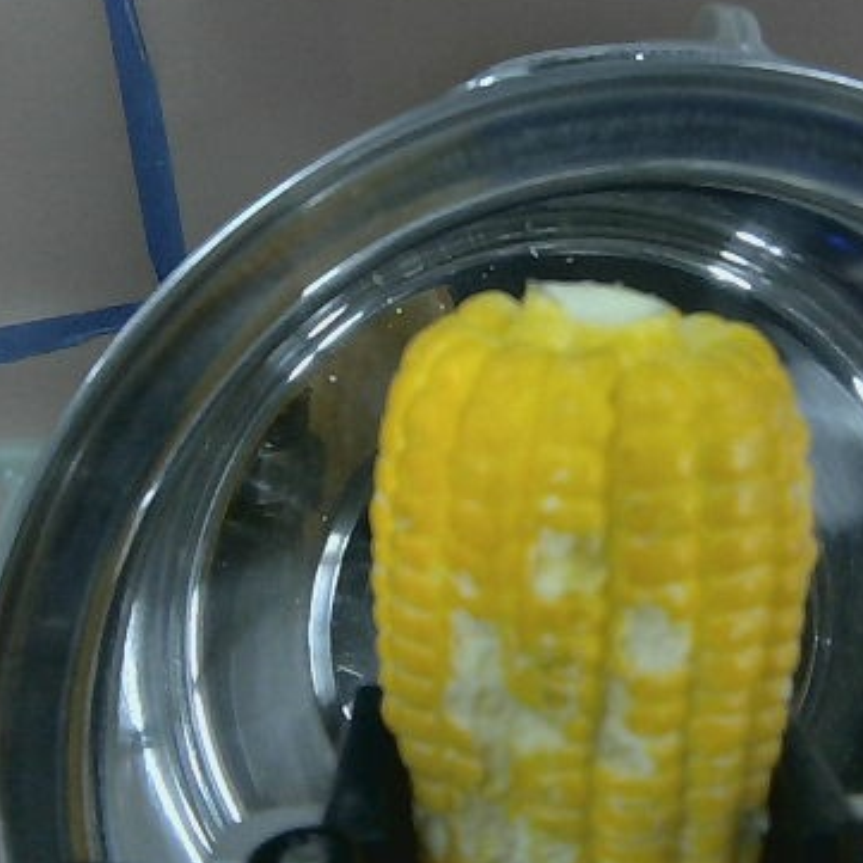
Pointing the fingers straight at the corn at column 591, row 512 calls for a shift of 0.00 metres to the right and 0.04 metres up.
